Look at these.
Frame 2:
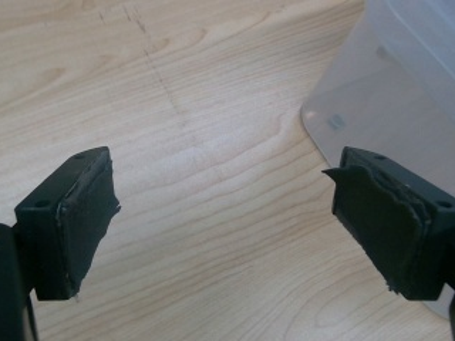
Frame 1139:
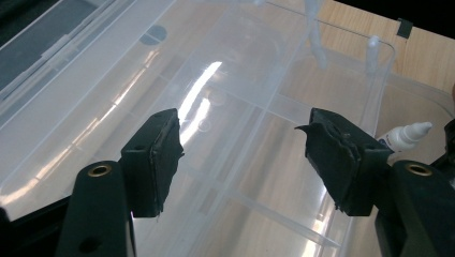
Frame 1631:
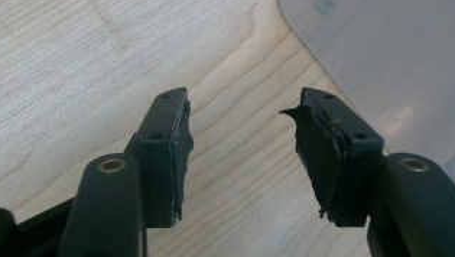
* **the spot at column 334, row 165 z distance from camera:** 8.4 centimetres
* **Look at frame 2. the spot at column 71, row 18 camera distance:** 23.1 centimetres
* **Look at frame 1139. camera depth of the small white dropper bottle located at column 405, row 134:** 26.2 centimetres
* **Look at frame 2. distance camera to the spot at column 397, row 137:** 16.7 centimetres
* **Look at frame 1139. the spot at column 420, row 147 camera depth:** 32.4 centimetres
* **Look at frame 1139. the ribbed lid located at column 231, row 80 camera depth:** 37.0 centimetres
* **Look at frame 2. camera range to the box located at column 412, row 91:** 14.9 centimetres
